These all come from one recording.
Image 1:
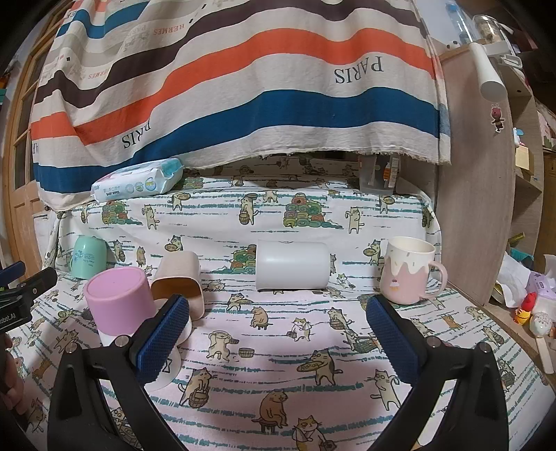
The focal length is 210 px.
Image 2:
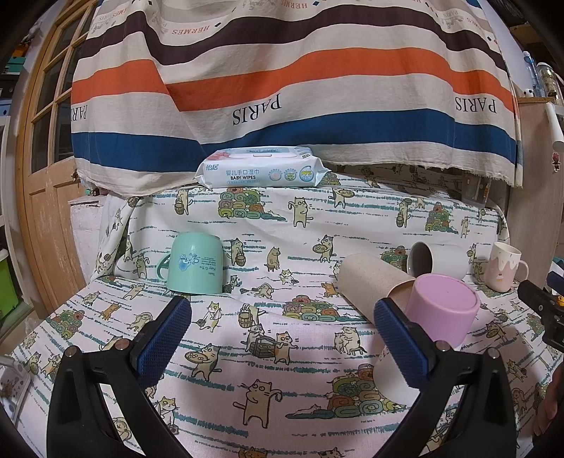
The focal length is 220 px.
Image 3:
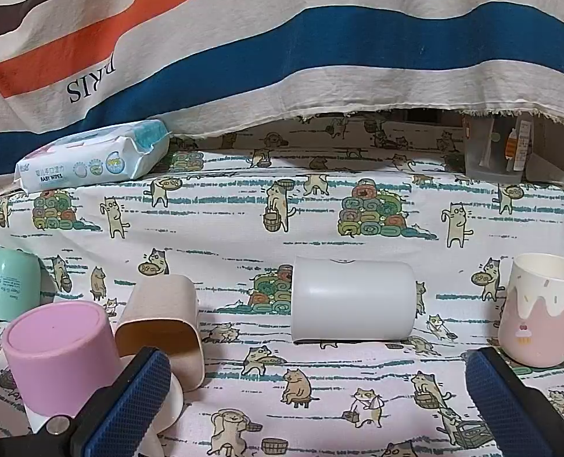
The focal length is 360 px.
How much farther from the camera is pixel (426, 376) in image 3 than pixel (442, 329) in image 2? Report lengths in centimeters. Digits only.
14.9
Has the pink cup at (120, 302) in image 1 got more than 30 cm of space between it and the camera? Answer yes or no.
No.
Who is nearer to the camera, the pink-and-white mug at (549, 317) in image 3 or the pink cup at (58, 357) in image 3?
pink cup
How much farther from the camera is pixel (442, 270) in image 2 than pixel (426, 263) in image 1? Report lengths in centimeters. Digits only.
3.9
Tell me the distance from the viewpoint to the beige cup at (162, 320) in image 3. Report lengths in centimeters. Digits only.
24.4
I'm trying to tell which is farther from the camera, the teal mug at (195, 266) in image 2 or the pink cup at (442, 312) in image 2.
teal mug
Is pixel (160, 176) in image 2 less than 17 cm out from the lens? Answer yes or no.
No.
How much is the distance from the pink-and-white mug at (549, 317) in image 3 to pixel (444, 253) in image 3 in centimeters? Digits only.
15.1
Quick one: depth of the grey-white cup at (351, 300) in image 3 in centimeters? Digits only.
29.6
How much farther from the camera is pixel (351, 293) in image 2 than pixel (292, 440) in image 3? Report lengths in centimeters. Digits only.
7.7
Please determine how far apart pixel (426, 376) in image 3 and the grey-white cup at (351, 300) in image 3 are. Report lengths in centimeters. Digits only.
9.2
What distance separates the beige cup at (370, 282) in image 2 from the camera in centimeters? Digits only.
24.5
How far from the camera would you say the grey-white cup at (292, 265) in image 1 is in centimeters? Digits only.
30.5
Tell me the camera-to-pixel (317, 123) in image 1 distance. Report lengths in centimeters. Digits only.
33.2
